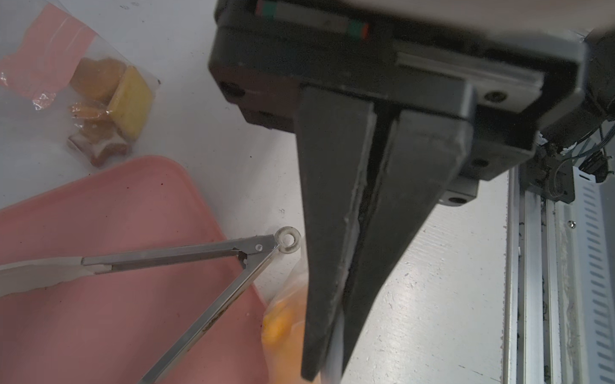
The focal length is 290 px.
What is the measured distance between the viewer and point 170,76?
333 millimetres

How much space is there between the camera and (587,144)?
0.366 meters

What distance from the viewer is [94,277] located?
222mm

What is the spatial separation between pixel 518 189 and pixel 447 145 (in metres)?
0.360

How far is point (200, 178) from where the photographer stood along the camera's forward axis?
28.2cm

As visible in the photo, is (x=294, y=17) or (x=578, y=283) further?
(x=578, y=283)

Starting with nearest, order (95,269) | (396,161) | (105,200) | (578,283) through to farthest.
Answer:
(396,161) → (95,269) → (105,200) → (578,283)

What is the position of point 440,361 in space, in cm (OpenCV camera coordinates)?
(12.1, 14.5, 24.4)

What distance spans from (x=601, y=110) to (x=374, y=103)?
385mm

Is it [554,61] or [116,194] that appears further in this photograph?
[116,194]

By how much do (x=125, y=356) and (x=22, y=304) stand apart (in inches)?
3.31

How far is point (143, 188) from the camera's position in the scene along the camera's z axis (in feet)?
0.862

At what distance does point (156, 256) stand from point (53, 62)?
0.569 feet

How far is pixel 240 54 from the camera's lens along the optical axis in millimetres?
83

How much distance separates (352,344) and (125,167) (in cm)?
26.0

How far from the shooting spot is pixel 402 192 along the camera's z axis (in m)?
0.079

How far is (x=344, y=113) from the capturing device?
0.079m

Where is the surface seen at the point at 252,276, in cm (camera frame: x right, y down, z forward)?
(-4.7, 7.0, 24.0)

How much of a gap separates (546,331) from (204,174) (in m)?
0.374

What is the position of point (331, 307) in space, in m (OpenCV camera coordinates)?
(0.007, 0.034, 0.085)

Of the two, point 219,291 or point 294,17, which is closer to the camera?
point 294,17

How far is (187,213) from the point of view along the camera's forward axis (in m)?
0.259

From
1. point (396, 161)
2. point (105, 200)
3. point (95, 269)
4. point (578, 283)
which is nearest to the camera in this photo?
point (396, 161)
